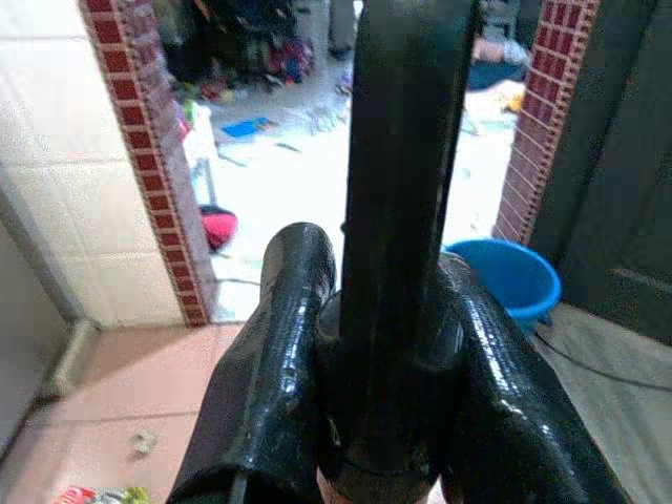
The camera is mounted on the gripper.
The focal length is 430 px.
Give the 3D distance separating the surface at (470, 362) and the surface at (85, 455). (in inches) 41.3 inches
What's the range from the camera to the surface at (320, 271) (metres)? 0.081 metres
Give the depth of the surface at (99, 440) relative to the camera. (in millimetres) 895 millimetres
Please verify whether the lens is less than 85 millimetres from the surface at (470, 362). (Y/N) Y
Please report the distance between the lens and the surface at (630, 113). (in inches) 34.5 inches
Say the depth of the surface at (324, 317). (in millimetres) 64 millimetres
